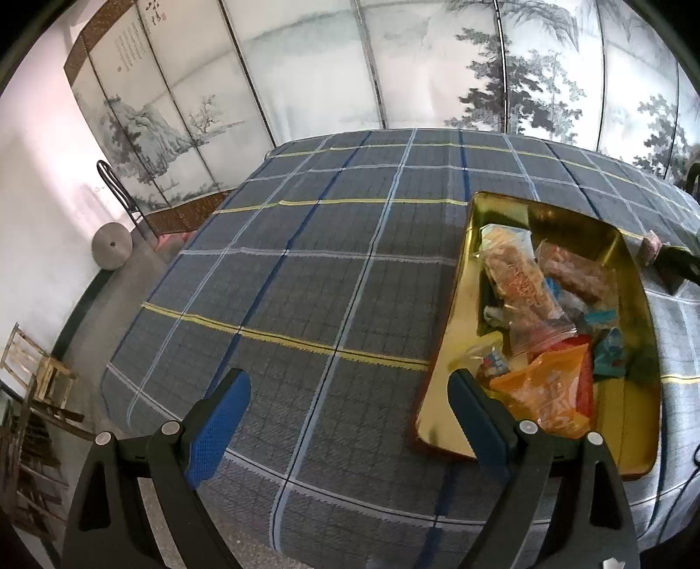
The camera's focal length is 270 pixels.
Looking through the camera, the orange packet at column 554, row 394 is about 11.2 cm away.
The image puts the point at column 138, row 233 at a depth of 203.5 cm.
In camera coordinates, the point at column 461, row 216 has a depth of 28.9 cm.
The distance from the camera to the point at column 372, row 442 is 16.3 cm.
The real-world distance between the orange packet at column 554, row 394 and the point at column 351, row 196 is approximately 33.8 cm.
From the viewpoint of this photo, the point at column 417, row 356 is 19.7 cm away.
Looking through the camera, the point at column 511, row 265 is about 18.1 cm away.
